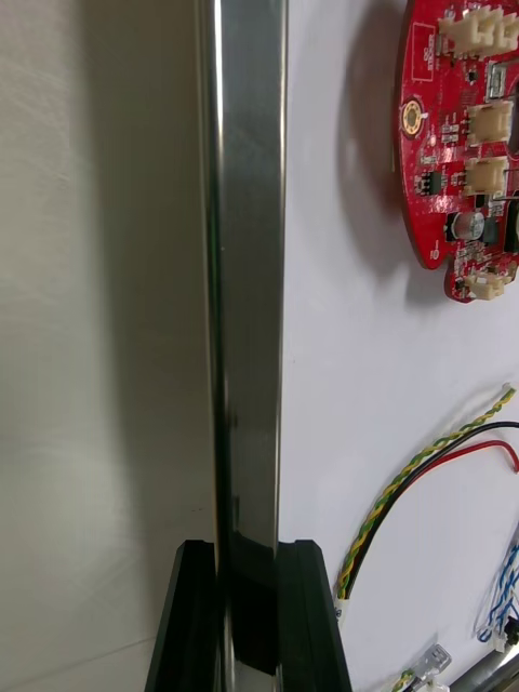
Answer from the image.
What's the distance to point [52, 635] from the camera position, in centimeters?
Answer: 11.5
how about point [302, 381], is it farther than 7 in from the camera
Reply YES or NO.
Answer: NO
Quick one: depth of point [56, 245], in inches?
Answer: 3.5
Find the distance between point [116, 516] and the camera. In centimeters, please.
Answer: 11.3
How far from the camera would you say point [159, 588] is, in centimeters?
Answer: 12.7
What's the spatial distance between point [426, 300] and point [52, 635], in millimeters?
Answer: 151
